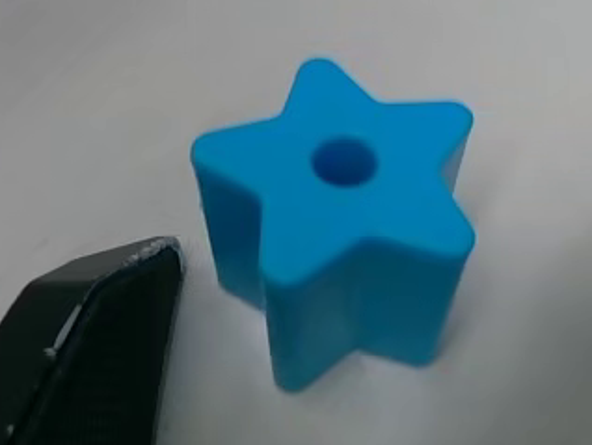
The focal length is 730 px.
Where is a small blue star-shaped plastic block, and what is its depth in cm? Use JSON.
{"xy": [336, 224], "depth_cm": 7.8}
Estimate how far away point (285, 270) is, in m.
0.073
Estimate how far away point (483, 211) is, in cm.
11.0
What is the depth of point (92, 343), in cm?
7.2
